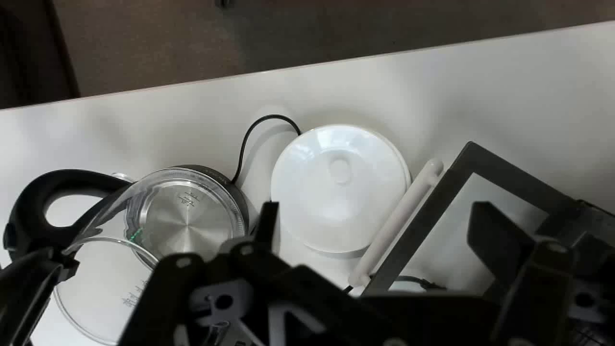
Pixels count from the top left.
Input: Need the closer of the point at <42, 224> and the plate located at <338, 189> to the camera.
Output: point at <42, 224>
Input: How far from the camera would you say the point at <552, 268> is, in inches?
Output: 3.9
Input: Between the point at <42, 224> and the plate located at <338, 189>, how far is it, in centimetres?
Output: 31.3
